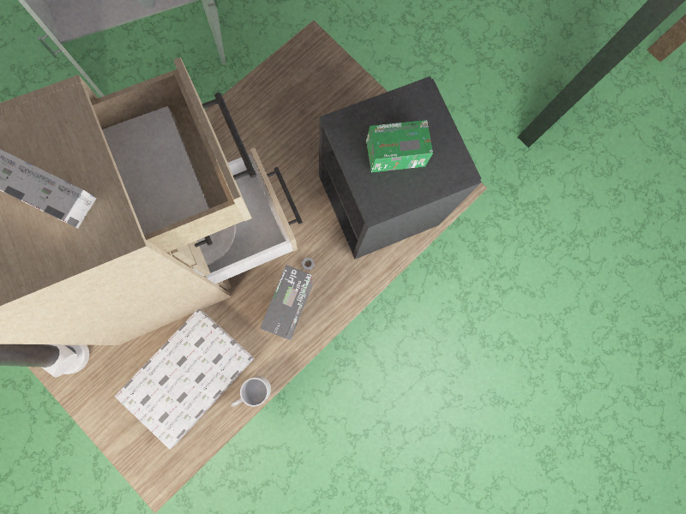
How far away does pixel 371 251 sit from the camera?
1.383m

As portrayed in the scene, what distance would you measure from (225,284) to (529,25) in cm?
194.1

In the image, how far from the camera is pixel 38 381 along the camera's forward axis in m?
1.912

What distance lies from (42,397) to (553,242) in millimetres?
2153

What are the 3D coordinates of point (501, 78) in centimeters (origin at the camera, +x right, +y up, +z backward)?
(71.8, 81.2, -225.0)

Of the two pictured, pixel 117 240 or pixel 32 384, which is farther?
pixel 32 384

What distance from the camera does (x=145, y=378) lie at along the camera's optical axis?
49.69 inches

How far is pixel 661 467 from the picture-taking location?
197.7 centimetres

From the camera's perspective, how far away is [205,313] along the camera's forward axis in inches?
53.17

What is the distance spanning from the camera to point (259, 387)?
51.98 inches

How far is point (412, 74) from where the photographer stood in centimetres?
222.9

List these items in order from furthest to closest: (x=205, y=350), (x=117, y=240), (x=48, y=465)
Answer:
(x=48, y=465), (x=205, y=350), (x=117, y=240)

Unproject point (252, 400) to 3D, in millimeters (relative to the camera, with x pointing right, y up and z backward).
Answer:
(-240, -381, -1313)

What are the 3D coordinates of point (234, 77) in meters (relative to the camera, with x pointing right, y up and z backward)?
(-0.478, 0.791, -2.182)

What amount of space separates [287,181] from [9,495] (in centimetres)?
159.4

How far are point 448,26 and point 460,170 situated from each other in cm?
152.2

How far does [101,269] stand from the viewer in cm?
69.5

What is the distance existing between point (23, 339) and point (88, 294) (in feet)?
0.654

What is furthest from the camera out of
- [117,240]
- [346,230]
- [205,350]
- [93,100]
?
[346,230]

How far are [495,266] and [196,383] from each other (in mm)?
1337

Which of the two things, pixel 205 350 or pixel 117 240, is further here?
pixel 205 350

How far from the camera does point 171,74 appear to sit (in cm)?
77.2
